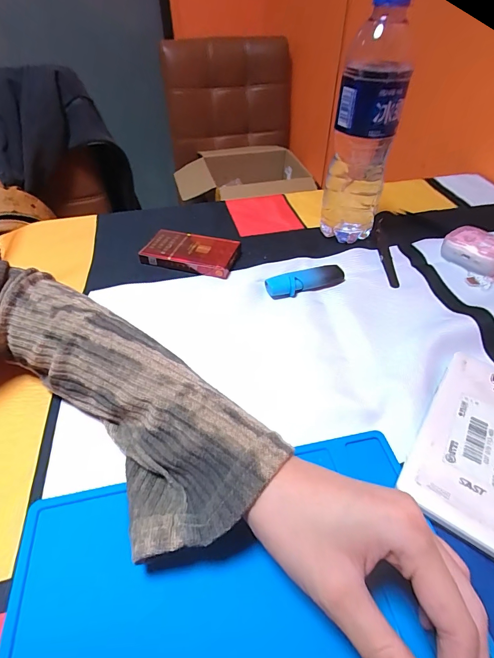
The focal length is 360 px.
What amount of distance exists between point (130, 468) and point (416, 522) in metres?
0.164

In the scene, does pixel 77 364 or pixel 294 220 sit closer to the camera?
pixel 77 364

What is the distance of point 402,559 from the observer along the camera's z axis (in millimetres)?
153

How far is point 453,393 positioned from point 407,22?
1.008 feet

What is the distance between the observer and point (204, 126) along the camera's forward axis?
4.325 ft

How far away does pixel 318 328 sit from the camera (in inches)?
12.85

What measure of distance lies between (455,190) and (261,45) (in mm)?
814

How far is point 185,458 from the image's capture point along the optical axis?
0.206 meters

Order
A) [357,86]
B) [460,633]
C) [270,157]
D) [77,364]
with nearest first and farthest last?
[460,633], [77,364], [357,86], [270,157]

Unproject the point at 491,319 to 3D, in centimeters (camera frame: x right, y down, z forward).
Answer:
(22.3, -0.9, 32.6)

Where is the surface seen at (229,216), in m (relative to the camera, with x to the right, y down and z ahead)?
(-0.024, -0.151, 0.478)

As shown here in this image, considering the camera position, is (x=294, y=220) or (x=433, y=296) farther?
(x=294, y=220)

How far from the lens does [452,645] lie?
0.142 meters

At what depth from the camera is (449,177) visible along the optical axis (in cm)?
55.6

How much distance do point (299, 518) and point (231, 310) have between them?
0.237 m

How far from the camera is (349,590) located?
0.508ft

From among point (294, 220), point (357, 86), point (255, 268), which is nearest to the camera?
point (357, 86)

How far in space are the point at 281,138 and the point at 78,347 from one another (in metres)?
1.151

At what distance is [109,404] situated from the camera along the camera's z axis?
240mm

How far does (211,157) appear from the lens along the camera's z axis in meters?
1.132

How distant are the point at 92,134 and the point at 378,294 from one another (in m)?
0.705

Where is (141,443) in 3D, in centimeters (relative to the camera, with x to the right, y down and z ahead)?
(-6.6, 7.1, 22.7)
